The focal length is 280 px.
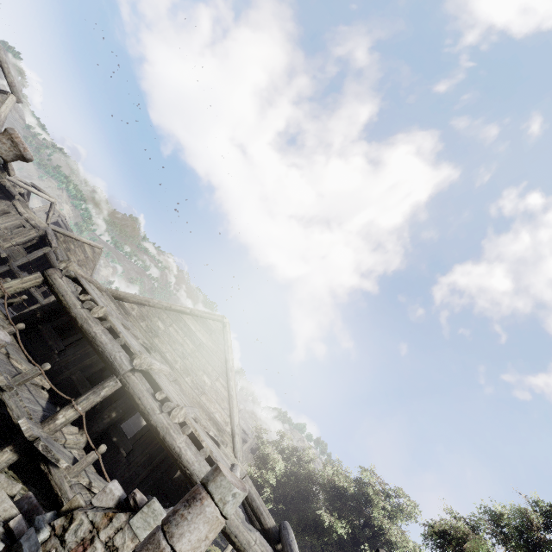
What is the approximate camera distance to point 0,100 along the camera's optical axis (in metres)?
18.0

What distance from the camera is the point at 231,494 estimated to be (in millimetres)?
3084

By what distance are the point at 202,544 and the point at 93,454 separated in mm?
5552

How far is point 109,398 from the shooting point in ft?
30.1

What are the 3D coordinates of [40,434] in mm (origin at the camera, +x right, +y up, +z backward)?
(-5319, -3582, -6246)

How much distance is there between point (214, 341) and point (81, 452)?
17.2ft

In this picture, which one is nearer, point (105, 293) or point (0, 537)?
point (0, 537)

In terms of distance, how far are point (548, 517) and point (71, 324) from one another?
16519 mm

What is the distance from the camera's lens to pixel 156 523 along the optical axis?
4.67 metres

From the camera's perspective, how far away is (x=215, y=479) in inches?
124

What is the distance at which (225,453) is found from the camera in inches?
364

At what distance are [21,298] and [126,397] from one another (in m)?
7.19

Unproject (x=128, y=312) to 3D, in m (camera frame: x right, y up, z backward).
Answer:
(-6.11, -1.52, -11.48)

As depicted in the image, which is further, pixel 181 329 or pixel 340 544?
pixel 340 544

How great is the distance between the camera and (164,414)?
763cm

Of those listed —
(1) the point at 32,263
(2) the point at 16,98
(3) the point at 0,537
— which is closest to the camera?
(3) the point at 0,537

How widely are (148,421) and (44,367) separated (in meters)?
3.10

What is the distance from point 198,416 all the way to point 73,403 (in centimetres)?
357

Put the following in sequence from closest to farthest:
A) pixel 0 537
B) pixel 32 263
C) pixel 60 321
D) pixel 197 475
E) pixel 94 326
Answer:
pixel 0 537, pixel 197 475, pixel 94 326, pixel 60 321, pixel 32 263

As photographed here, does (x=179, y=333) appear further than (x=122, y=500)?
Yes

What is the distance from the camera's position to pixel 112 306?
430 inches

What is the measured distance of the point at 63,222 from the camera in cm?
4328

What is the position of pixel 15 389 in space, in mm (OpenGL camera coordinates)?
(-6419, -2800, -6812)
